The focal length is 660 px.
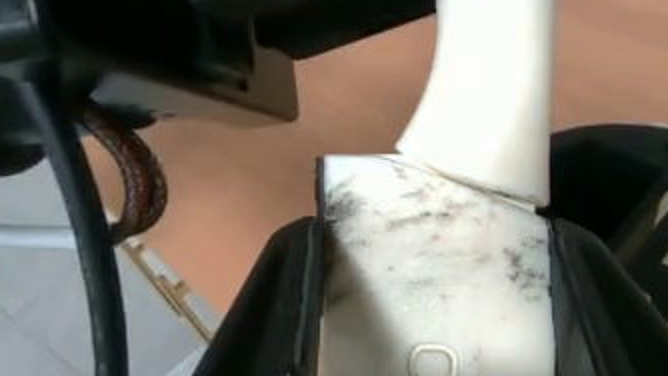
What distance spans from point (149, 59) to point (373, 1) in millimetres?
54

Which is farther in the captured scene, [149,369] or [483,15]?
[149,369]

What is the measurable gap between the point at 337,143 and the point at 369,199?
1.651ft

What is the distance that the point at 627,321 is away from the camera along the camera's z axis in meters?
0.093

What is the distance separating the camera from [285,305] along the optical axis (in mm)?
101

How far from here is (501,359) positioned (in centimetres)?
11.0

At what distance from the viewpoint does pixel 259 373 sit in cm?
8.9

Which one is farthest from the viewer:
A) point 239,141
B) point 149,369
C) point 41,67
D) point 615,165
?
point 149,369

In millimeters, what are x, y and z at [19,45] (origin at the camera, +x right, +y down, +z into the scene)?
(-47, -21, 103)

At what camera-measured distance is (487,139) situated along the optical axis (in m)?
0.118

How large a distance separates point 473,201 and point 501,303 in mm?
19

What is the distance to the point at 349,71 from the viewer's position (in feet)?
2.304

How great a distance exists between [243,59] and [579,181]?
0.180 metres

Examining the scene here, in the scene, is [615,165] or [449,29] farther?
[615,165]

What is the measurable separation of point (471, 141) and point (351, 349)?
4.3cm

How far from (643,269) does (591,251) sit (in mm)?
146

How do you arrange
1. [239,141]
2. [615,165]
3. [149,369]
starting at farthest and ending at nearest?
1. [149,369]
2. [239,141]
3. [615,165]

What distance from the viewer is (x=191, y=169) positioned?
66.0cm

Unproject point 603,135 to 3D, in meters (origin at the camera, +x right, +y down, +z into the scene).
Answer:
(0.115, -0.023, 0.277)

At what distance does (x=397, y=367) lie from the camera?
0.367ft

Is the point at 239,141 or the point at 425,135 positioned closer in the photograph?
the point at 425,135

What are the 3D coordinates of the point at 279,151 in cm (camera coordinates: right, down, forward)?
(-5.4, -3.5, 64.4)

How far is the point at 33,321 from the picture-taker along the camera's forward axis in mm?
1156
